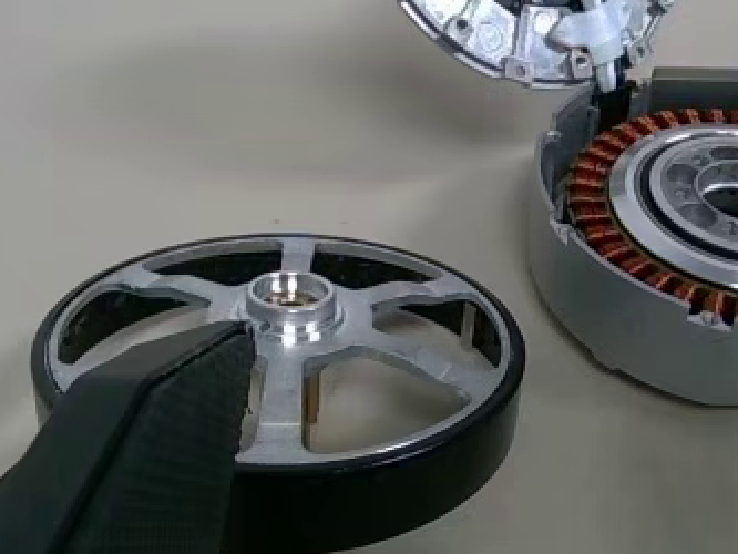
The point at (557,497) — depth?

153 millimetres

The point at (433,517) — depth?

133 millimetres

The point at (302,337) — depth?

151 millimetres

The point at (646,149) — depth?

195 millimetres

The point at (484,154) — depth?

238 millimetres

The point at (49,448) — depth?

71 millimetres

